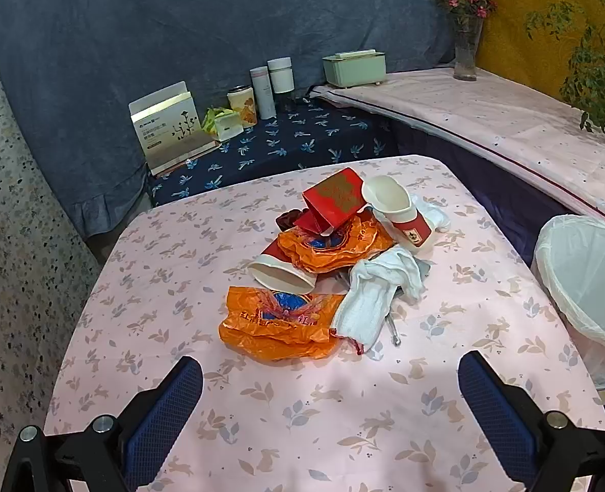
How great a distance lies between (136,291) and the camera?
44.7 cm

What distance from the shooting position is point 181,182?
0.775m

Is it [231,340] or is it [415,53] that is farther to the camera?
[415,53]

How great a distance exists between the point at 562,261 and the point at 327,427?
18.31 inches

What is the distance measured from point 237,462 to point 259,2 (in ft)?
3.832

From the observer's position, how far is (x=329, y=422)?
25.2 cm

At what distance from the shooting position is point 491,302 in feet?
1.011

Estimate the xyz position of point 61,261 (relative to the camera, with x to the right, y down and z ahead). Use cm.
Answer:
(-65.2, 3.0, 66.1)

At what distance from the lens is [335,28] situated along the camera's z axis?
0.952 meters

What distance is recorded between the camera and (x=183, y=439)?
0.256 metres

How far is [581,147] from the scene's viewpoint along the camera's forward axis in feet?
1.620

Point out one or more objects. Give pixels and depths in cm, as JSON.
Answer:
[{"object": "crinkled orange plastic bag", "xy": [279, 322], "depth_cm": 33.3}, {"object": "red cardboard box", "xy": [334, 199], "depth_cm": 35.9}, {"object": "red-and-white paper cup", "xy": [399, 212], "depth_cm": 30.4}, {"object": "ribbed white cloth", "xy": [376, 298], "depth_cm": 30.7}]

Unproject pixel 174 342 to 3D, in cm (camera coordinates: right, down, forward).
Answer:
(-16.1, 11.7, 35.4)

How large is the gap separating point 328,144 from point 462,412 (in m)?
0.751

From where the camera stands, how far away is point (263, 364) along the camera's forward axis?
31.3cm

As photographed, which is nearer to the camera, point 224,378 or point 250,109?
point 224,378

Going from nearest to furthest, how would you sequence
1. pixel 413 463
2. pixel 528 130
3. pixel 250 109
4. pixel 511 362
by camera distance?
pixel 413 463 → pixel 511 362 → pixel 528 130 → pixel 250 109

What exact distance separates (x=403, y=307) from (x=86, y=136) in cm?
100.6
